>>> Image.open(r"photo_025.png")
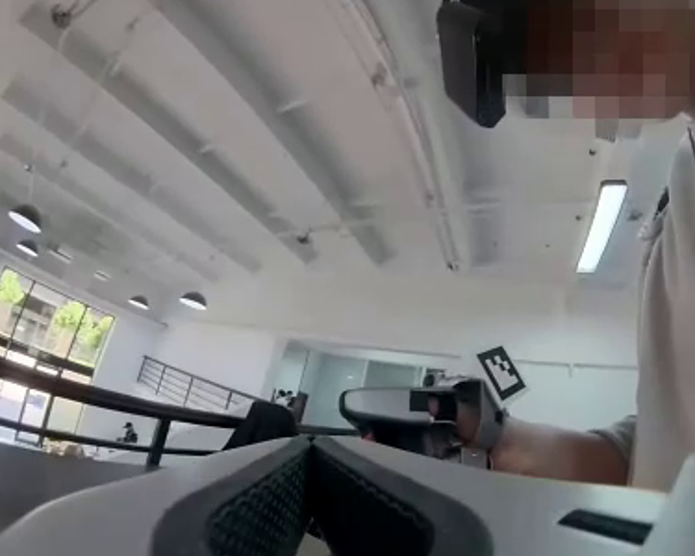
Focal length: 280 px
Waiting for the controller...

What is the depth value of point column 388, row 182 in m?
2.94 m.
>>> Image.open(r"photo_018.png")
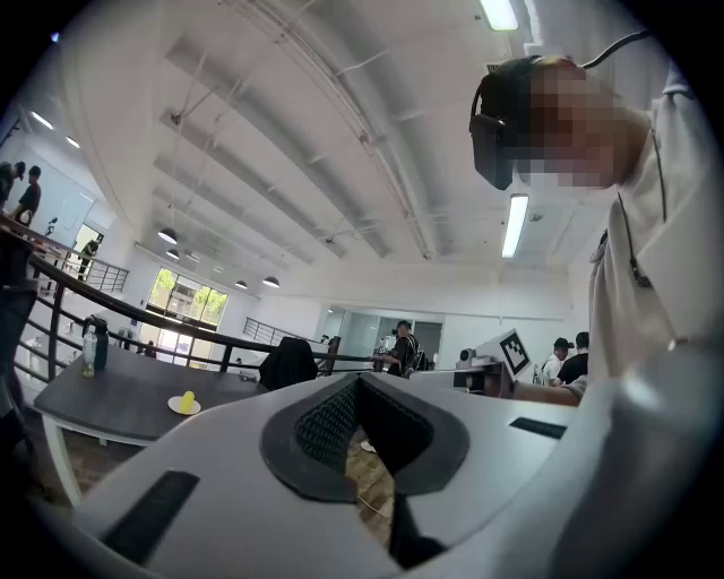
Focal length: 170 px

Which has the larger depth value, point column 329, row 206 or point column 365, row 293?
Point column 365, row 293.
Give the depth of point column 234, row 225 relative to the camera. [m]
3.93 m.
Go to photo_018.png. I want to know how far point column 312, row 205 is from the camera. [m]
3.10 m.
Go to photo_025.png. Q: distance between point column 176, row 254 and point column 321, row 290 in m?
3.01 m.
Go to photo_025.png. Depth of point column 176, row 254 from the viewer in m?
4.96 m.
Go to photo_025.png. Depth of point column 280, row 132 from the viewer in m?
2.40 m.
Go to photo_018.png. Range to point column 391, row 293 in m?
3.77 m.
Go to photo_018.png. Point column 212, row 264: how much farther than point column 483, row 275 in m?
2.21 m.
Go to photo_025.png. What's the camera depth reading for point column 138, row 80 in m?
2.10 m.
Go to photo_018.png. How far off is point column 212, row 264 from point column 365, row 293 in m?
5.63 m.
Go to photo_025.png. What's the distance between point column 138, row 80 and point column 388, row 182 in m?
2.82 m.
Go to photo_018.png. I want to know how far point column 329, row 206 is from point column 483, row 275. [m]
3.17 m.
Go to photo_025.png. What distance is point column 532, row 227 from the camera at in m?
2.77 m.
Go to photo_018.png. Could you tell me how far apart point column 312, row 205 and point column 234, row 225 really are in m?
2.64 m.
